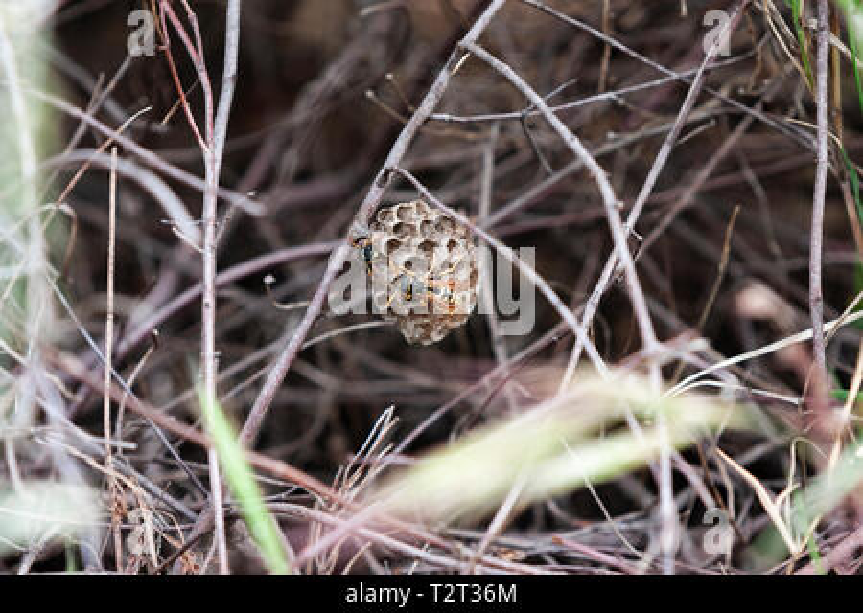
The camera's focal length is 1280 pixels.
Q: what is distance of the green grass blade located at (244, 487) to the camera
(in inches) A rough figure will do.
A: ~13 in
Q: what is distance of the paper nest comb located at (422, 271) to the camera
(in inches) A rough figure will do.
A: ~13 in
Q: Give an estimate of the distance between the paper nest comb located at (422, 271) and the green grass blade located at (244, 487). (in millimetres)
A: ~72 mm
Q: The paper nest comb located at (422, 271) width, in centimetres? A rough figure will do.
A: ~3 cm
